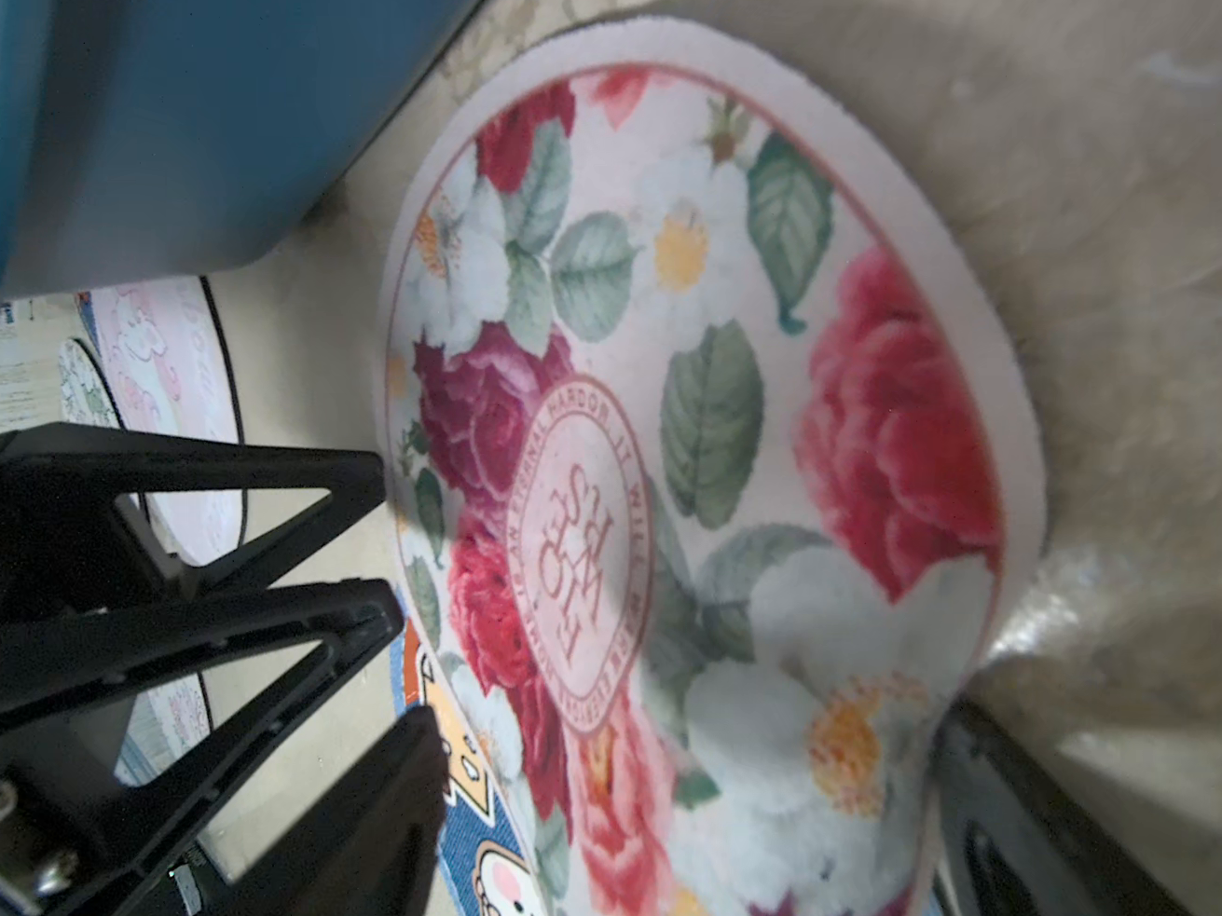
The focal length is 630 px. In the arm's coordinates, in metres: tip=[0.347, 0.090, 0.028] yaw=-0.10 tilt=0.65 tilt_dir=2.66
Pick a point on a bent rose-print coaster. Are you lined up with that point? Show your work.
Bent rose-print coaster: pixel (713, 438)
Going straight down, the gripper lands at: (713, 733)
Gap right in the image ≈ -0.004 m
Gap up in the image ≈ 0.044 m
Image right, in the arm's axes = (cos(yaw), sin(yaw)) = (cos(-0.10), sin(-0.10)) = (0.995, -0.100)
Image up, in the arm's axes = (-sin(yaw), cos(yaw)) = (0.100, 0.995)
Move = gap right × image right + gap up × image up = -0.004 × (0.995, -0.100) + 0.044 × (0.100, 0.995) = (0.000, 0.044) m
New position = tip + move = (0.347, 0.090) + (0.000, 0.044) = (0.347, 0.134) m
Distance to move = √(0.000² + 0.044²) = 0.044 m
Lined up (within 0.02 m)? 0.044 ≥ 0.02, so no
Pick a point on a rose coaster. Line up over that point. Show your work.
Rose coaster: pixel (154, 321)
Going straight down, the gripper lands at: (713, 733)
Gap right in the image ≈ -0.288 m
Gap up in the image ≈ 0.036 m
Image right, in the arm's axes = (cos(yaw), sin(yaw)) = (cos(-0.10), sin(-0.10)) = (0.995, -0.100)
Image up, in the arm's axes = (-sin(yaw), cos(yaw)) = (0.100, 0.995)
Move = gap right × image right + gap up × image up = -0.288 × (0.995, -0.100) + 0.036 × (0.100, 0.995) = (-0.283, 0.065) m
New position = tip + move = (0.347, 0.090) + (-0.283, 0.065) = (0.064, 0.155) m
Distance to move = √((-0.283)² + 0.065²) = 0.290 m
Already lined up (within 0.02 m)? 0.290 ≥ 0.02, so no
